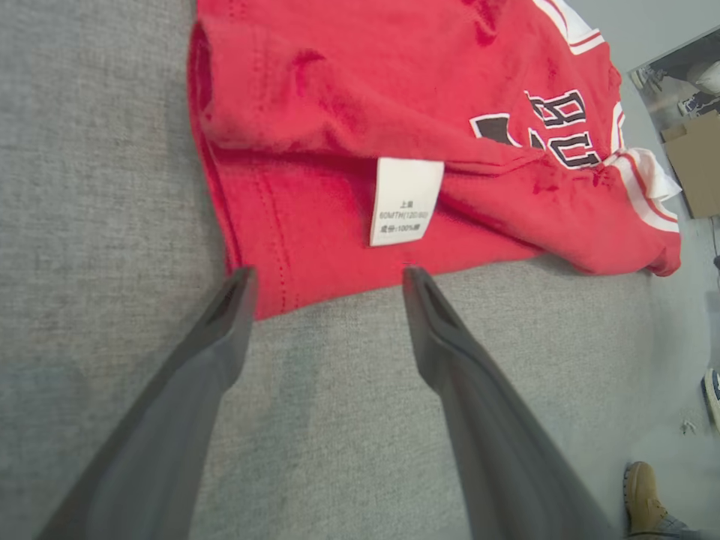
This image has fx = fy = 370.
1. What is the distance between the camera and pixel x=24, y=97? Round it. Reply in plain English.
The distance from the camera to pixel x=24, y=97 comes out to 8 centimetres.
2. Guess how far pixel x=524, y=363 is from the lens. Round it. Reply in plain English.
The estimated depth of pixel x=524, y=363 from the camera is 21 centimetres.
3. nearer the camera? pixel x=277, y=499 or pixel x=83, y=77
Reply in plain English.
Comparing pixel x=277, y=499 with pixel x=83, y=77, the nearer to the camera is pixel x=83, y=77.
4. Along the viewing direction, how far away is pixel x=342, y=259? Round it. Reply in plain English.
Pixel x=342, y=259 appears at a camera distance of 13 centimetres.
